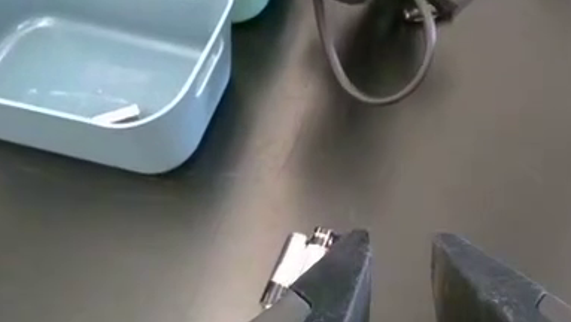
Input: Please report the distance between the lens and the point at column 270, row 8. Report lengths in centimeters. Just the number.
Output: 44.3
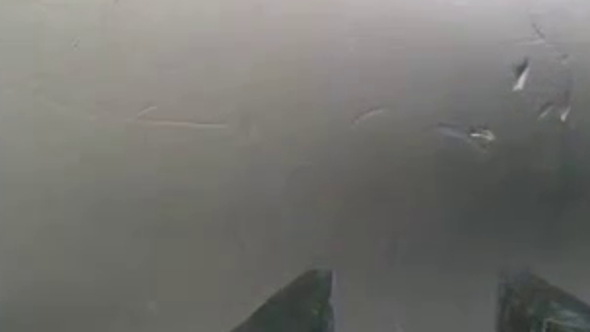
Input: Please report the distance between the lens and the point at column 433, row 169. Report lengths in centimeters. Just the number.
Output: 17.3
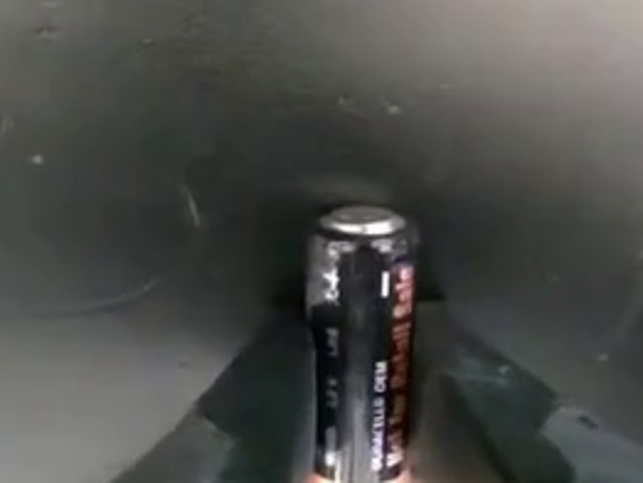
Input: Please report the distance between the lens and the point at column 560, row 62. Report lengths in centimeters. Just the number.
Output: 9.3
